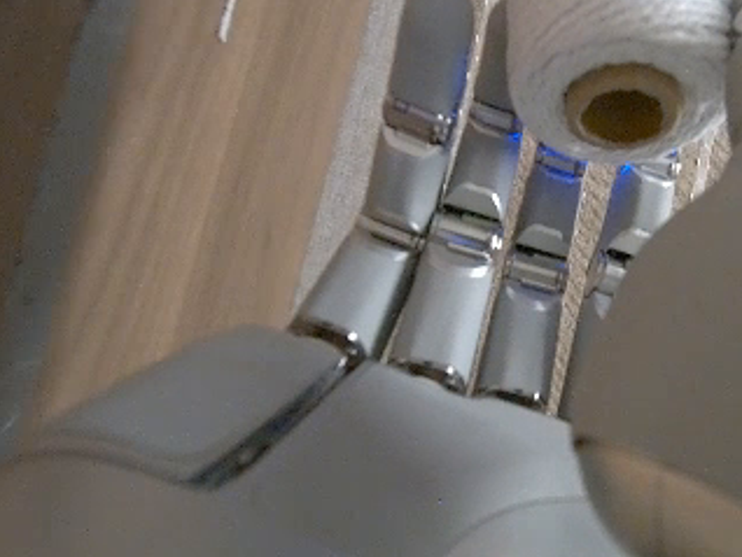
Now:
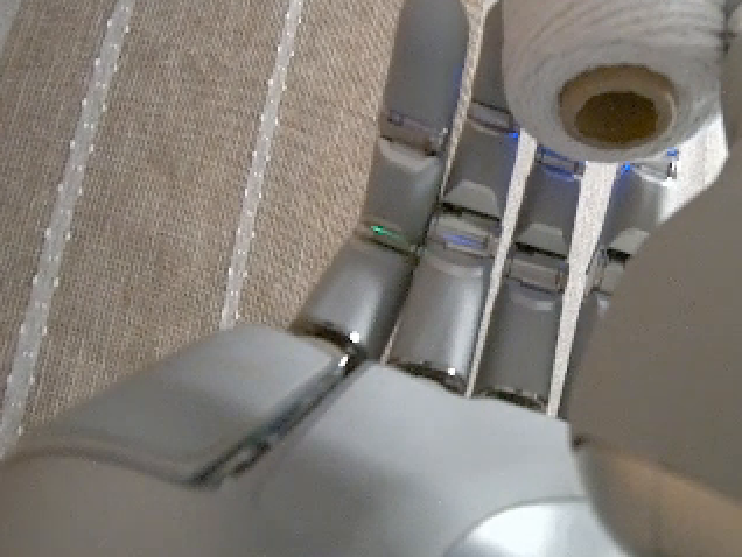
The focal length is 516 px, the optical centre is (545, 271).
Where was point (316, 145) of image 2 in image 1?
hidden
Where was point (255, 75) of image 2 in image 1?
hidden
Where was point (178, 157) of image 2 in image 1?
hidden
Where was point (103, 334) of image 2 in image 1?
hidden
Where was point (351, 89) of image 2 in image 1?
hidden
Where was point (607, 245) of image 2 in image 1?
on the gripper
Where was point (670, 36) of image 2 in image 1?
moved
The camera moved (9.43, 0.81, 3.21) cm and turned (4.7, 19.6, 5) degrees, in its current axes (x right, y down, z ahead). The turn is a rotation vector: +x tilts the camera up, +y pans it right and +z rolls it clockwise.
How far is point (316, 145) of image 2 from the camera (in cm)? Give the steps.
Same point in image 1: hidden, so can't triangulate
Estimated depth ≈ 42.5 cm
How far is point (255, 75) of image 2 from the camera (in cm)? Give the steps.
Same point in image 1: hidden, so can't triangulate
Estimated depth ≈ 41.4 cm
